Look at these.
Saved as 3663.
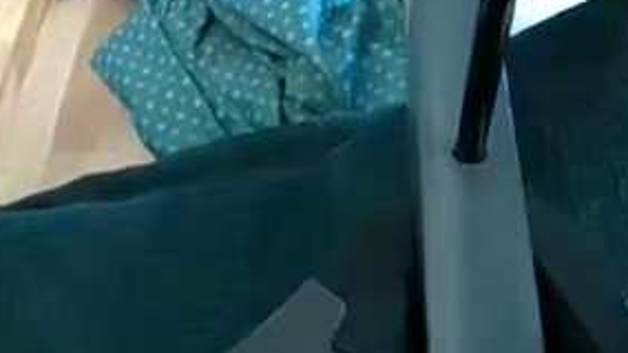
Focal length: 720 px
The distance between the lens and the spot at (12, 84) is 16.3 inches.
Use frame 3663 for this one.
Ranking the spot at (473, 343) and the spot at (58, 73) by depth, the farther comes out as the spot at (58, 73).
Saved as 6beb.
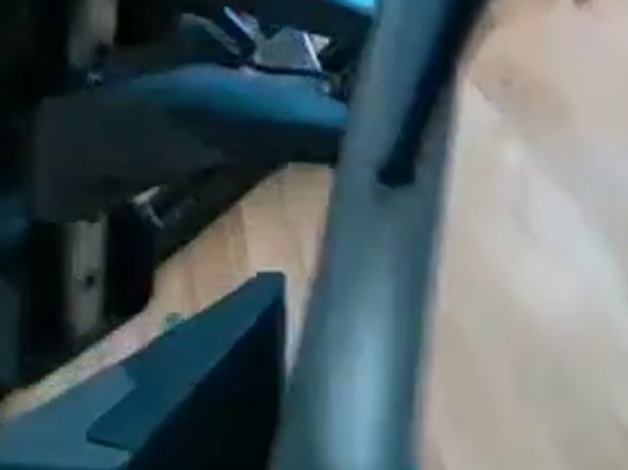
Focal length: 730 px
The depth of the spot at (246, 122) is 6.1 inches.
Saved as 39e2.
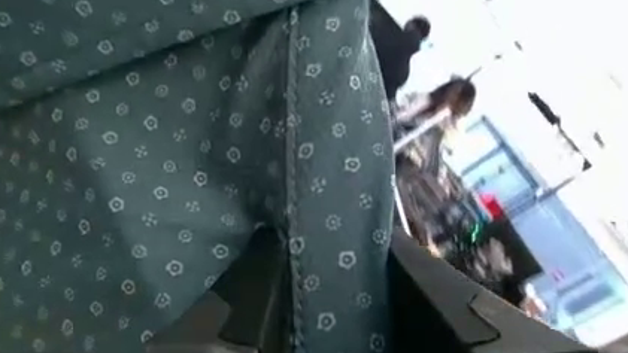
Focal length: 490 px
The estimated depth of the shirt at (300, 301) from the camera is 3.6 inches.
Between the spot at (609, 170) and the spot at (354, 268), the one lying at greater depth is the spot at (609, 170).
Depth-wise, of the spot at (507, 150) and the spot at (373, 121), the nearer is the spot at (373, 121).
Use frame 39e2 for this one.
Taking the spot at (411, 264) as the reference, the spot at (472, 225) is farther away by 140.3 inches.
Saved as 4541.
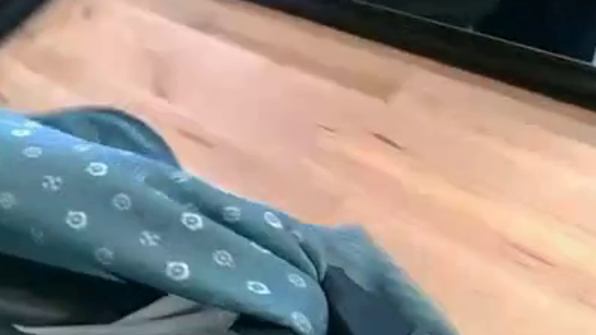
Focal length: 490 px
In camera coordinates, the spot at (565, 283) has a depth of 11.7 inches.
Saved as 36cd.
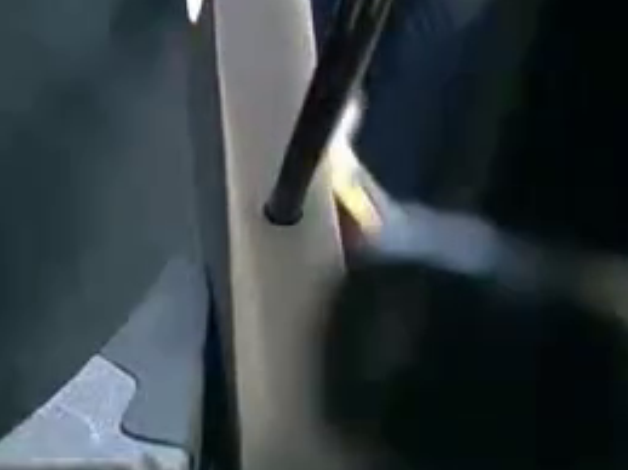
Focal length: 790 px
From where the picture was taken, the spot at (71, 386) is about 2.7 inches away.
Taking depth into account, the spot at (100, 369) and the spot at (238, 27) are 1.7 inches apart.
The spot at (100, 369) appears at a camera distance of 2.8 inches.
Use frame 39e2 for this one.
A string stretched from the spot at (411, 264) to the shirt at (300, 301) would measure 0.8 inches.
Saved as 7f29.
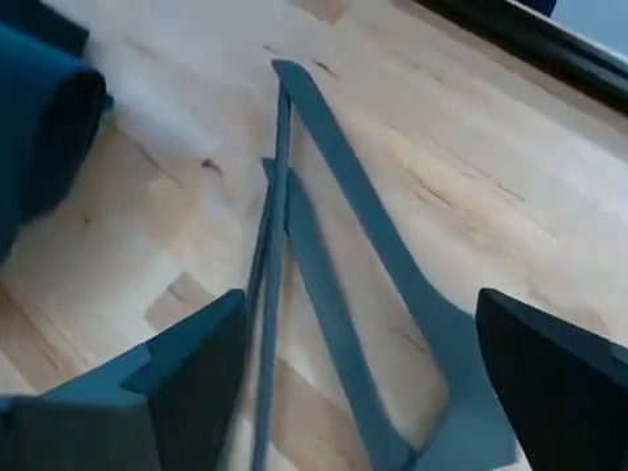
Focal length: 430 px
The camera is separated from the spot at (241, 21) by 14.1 inches.
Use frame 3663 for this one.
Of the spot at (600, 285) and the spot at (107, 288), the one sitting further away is the spot at (107, 288).
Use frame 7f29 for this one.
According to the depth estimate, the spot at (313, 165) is 12.4 inches from the camera.
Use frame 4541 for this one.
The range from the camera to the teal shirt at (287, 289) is 3.4 inches.
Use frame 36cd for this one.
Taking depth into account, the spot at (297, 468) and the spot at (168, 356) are 0.6 inches apart.
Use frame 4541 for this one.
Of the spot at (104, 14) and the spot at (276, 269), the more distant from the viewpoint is the spot at (104, 14).
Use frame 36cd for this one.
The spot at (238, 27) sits 3.6 inches from the camera.
